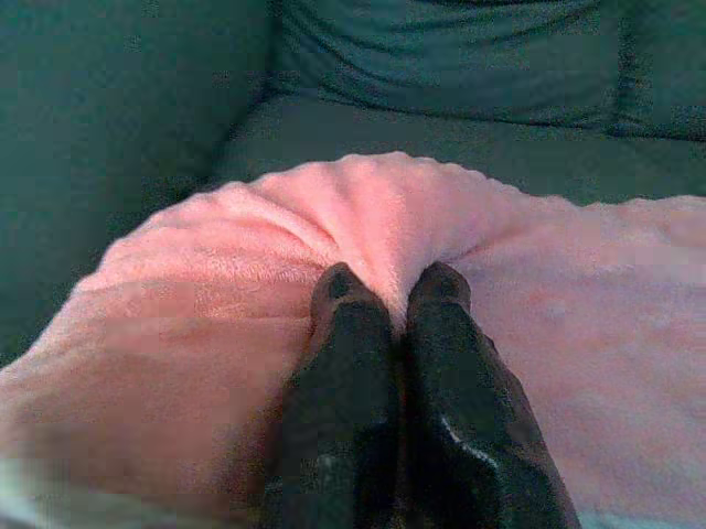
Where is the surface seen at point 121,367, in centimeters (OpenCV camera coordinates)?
(-3.7, 1.6, 7.0)

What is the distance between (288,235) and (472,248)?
0.048 meters

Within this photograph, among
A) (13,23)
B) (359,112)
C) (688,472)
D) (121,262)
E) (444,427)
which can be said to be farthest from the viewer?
(359,112)

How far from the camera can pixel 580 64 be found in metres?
0.562

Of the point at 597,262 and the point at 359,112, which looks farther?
the point at 359,112

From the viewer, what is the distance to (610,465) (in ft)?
0.268

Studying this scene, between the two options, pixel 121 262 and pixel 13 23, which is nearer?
pixel 121 262

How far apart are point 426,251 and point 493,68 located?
0.527 metres

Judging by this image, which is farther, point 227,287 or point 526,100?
point 526,100

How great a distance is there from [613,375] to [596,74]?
0.597 m

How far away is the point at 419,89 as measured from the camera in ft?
1.795

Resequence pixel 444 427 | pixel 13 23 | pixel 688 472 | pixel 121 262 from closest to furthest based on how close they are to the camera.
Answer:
1. pixel 444 427
2. pixel 688 472
3. pixel 121 262
4. pixel 13 23

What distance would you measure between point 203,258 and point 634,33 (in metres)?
0.687

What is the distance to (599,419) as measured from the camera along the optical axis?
0.295 ft

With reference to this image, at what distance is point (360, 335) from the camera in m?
0.068

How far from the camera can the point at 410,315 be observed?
0.077 meters

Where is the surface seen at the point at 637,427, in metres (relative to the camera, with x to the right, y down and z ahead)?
(0.057, 0.033, 0.089)

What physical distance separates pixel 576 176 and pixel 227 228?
451 mm

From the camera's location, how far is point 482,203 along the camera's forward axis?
121 millimetres

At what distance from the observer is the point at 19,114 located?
21.2cm

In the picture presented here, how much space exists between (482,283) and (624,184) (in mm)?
448

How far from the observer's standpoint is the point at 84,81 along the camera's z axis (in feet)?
0.817

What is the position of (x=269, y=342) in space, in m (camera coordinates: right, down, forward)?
(-0.017, 0.015, 0.088)
